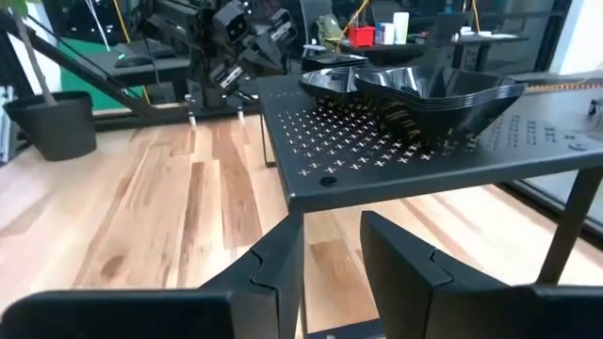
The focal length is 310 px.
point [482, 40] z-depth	263 cm
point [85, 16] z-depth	313 cm
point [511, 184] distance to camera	40 cm
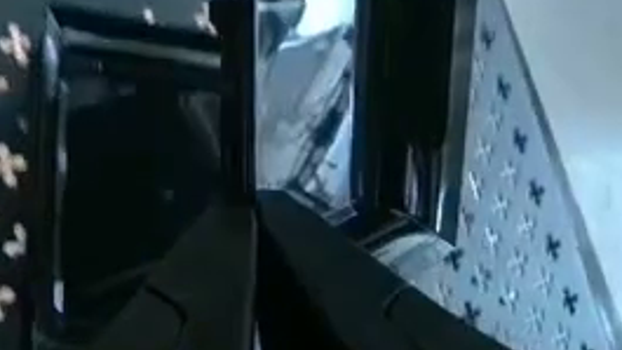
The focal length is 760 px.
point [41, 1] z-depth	15 cm
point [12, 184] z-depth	14 cm
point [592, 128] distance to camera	202 cm
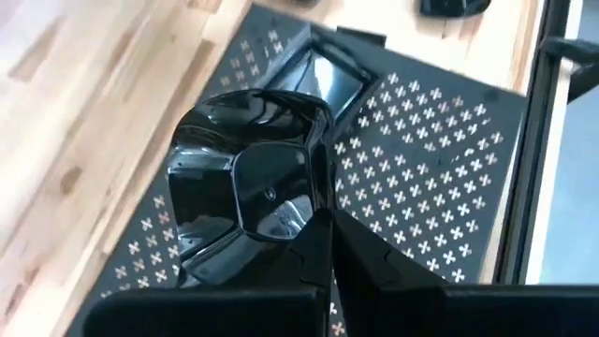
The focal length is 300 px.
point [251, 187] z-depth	12 cm
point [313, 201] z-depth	12 cm
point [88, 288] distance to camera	31 cm
